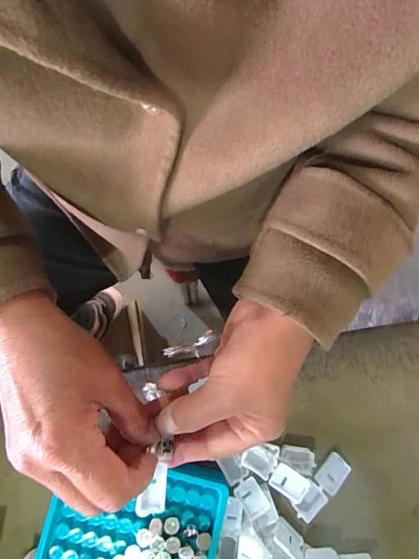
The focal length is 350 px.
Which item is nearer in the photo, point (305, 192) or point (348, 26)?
point (348, 26)

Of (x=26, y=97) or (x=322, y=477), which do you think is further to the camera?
(x=322, y=477)

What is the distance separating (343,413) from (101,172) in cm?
27.1

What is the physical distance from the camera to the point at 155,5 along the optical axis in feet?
0.453

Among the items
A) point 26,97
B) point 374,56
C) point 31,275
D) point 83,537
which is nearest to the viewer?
point 374,56

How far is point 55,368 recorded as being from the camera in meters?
0.199

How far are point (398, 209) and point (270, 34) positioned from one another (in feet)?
0.448

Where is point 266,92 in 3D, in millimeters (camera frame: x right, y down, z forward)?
(30, -98, 179)

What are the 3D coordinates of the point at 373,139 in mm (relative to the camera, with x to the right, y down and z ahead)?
(112, -96, 236)

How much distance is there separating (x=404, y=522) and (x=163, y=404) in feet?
0.729

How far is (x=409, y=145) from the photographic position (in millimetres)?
232

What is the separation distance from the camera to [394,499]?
294 millimetres

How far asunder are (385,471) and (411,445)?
0.030m

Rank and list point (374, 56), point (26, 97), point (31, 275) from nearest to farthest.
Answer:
point (374, 56) → point (26, 97) → point (31, 275)

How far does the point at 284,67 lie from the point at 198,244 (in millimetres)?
236

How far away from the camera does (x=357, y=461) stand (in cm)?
29.7

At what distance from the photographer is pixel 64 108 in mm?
188

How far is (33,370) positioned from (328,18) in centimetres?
23.0

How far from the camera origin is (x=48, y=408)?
189mm

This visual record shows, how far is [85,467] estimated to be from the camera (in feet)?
0.606

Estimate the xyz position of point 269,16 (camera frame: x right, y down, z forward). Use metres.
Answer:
(0.028, -0.122, 0.156)

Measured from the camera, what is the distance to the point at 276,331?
0.214 meters
